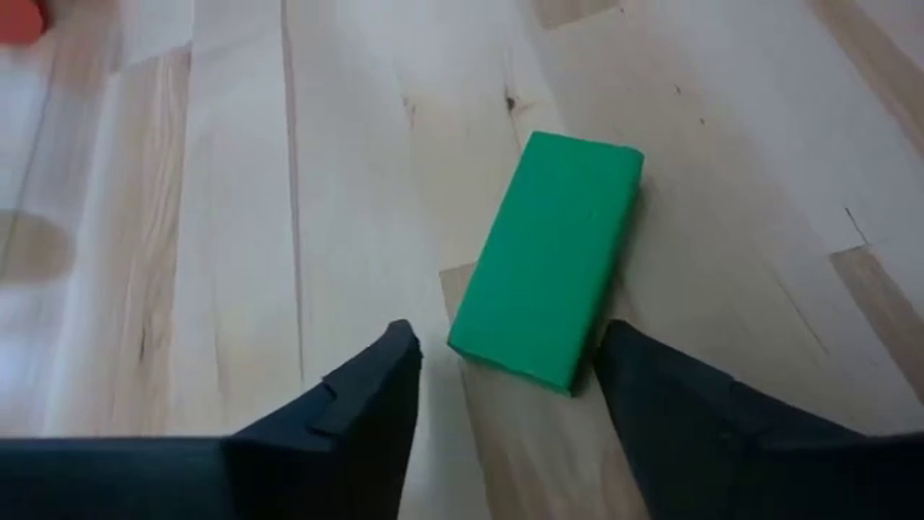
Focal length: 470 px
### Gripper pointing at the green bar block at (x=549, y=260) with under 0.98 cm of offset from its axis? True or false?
False

